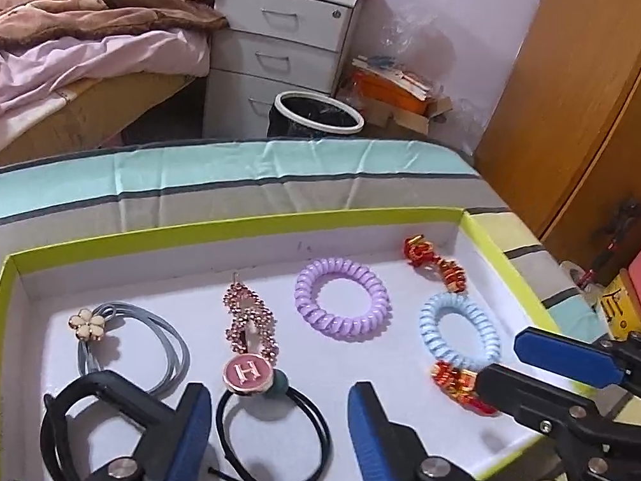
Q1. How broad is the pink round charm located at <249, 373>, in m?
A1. The pink round charm located at <249, 373>: about 0.021m.

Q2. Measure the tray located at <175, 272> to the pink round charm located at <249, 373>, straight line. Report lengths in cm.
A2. Straight line: 7.4cm.

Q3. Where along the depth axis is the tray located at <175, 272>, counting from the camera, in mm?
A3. About 199mm from the camera.

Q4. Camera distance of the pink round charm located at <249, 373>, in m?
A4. 0.157m or so.

